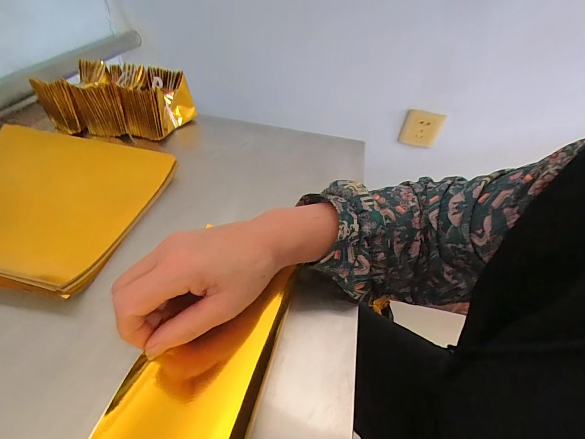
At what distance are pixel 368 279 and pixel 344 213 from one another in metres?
0.065

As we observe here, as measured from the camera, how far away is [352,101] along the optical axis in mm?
604

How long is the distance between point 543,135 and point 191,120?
84.7 centimetres

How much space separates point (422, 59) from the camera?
536 millimetres

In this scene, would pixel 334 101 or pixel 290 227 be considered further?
pixel 334 101

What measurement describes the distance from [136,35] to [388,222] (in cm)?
72.2

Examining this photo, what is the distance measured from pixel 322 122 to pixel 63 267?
21.21 inches

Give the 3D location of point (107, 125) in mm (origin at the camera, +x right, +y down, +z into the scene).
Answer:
(-275, -140, 476)

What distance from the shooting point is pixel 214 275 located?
0.220 metres

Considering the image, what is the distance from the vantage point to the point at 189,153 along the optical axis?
0.482 metres

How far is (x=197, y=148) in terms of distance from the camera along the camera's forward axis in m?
0.495

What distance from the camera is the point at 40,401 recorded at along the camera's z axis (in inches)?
9.13

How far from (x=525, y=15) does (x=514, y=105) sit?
20.7cm

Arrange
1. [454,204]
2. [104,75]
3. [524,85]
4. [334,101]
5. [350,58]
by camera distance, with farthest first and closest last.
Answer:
1. [524,85]
2. [334,101]
3. [104,75]
4. [350,58]
5. [454,204]

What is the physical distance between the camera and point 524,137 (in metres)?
0.816

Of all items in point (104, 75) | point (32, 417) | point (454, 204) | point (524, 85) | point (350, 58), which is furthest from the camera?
point (524, 85)

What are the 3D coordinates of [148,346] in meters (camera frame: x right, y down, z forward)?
(-0.101, 0.089, 0.224)

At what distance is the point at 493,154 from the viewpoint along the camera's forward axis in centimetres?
85.0

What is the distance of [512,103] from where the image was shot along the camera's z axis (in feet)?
2.452

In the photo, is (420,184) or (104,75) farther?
(104,75)

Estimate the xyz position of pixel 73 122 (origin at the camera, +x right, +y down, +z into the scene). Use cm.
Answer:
(-32.0, -14.1, 46.9)

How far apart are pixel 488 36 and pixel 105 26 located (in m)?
0.784

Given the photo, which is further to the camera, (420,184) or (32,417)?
(420,184)
